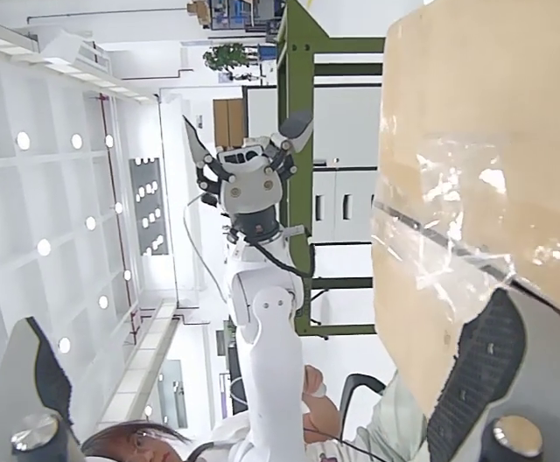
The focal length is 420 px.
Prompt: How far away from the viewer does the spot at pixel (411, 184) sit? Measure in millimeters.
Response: 272 mm

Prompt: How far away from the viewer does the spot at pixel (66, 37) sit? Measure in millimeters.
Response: 5620 mm

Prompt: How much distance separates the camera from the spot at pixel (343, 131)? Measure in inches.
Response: 74.6 in

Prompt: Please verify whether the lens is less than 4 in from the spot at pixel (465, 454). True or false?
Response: true

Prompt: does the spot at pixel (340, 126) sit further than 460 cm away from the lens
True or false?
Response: false

